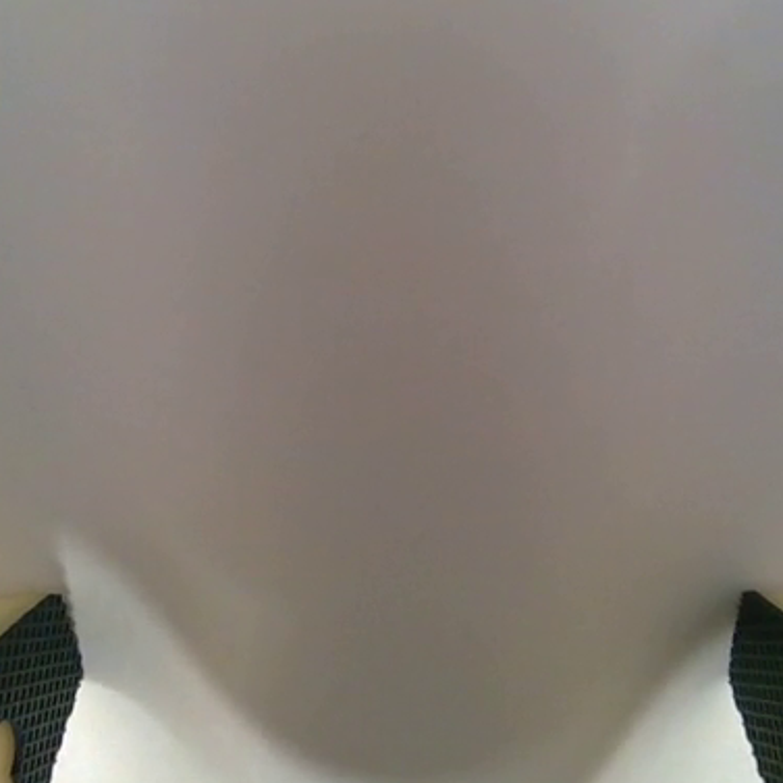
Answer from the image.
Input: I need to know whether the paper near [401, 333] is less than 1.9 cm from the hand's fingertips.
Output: no
